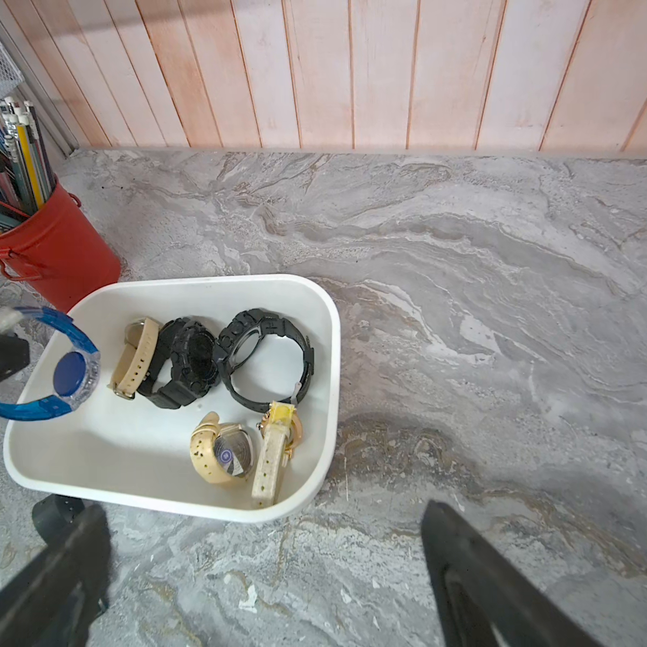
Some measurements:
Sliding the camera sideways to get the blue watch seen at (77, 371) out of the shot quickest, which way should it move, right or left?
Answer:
right
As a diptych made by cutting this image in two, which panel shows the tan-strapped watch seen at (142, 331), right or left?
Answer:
left
